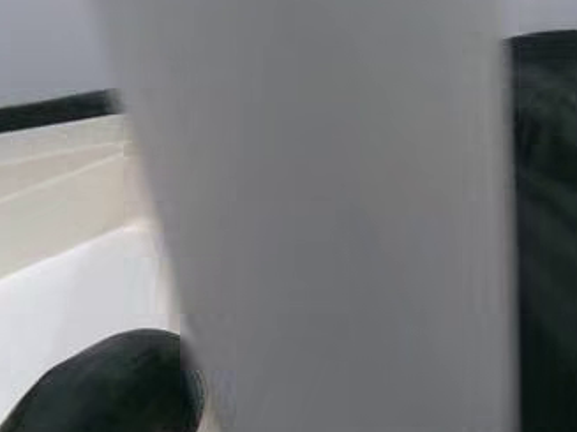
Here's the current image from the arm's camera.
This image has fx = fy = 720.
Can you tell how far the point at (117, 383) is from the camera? 7.5 cm
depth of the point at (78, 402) 7.2 cm
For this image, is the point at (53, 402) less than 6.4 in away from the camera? yes
